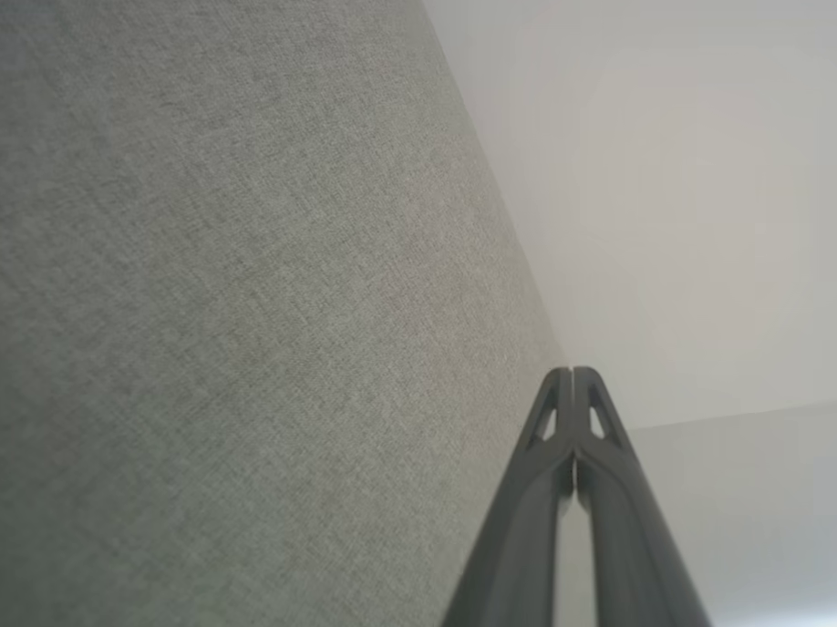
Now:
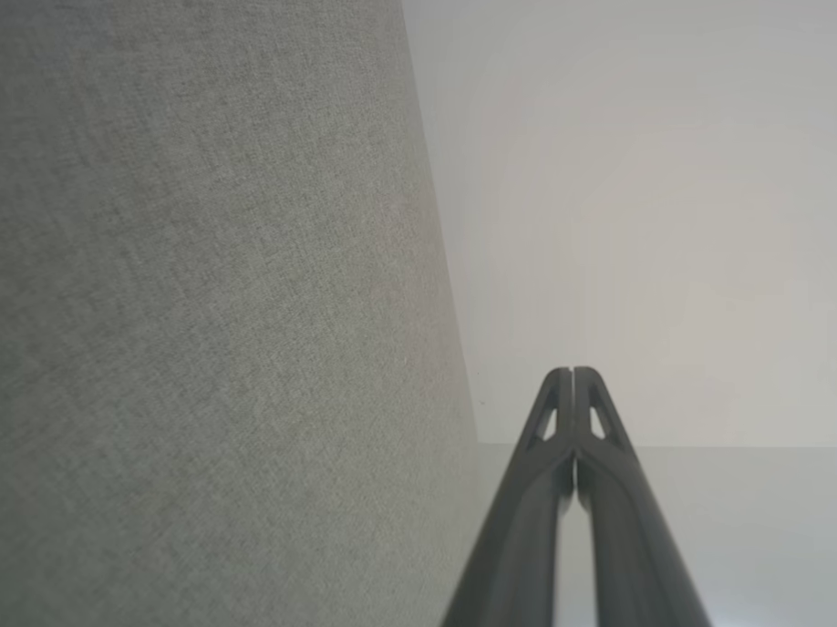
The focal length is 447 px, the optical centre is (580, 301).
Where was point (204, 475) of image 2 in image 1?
[352, 472]
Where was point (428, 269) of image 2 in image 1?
[511, 271]
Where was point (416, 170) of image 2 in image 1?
[480, 182]
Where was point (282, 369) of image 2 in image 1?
[399, 376]
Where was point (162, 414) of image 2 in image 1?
[309, 423]
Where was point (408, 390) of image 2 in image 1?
[515, 384]
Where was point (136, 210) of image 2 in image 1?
[255, 257]
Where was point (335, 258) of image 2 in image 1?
[425, 273]
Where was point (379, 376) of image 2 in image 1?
[485, 374]
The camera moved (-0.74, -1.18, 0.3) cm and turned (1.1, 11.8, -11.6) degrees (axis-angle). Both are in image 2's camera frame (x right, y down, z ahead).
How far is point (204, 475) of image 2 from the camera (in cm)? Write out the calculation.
Match in image 1: (352, 472)
Lens distortion: too large to triangulate
Depth by eye ≈ 14.9 cm
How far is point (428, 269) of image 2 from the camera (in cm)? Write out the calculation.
Match in image 1: (511, 271)
Lens distortion: small
Without the rotation = (511, 271) rotated by (-1.1, -11.8, 11.6) degrees = (420, 255)
Shift in y = 255 − 269 = -14 px
Pixels from centre = 255 − 301 = -46 px
Depth = (focal length × move down − pixels from centre × move ahead) / shift = (447 × (-1.18) − (-46) × 0.3) / (-14) = (-527.46 − (-13.8)) / (-14) = -513.66 / (-14) = 36.7 cm
